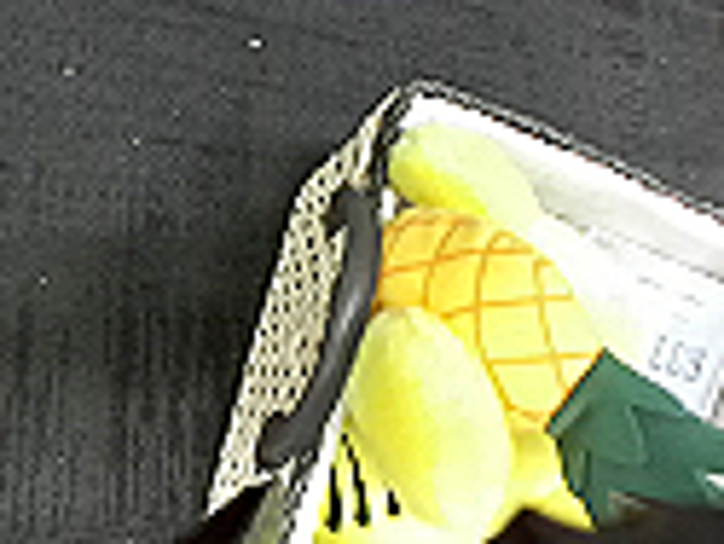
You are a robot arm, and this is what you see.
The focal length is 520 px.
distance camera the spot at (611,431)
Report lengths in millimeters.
That's 186mm.
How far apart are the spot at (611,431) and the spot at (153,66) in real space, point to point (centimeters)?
40.4cm
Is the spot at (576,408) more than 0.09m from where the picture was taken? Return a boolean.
true
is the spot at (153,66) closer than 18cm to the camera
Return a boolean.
false
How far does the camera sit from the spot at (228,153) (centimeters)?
About 42.3cm.
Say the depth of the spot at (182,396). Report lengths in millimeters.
That's 374mm.
